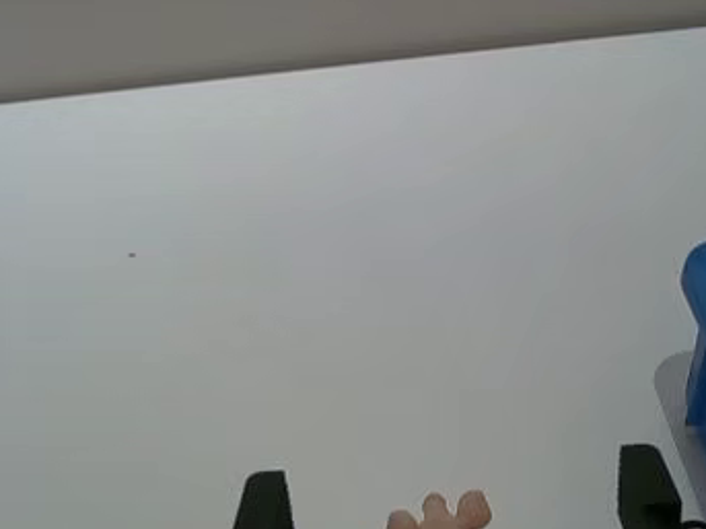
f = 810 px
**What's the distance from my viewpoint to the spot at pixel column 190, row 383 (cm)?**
32.2 centimeters

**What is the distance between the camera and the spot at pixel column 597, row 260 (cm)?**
34.1 centimeters

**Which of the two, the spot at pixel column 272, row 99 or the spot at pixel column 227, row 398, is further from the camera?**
the spot at pixel column 272, row 99

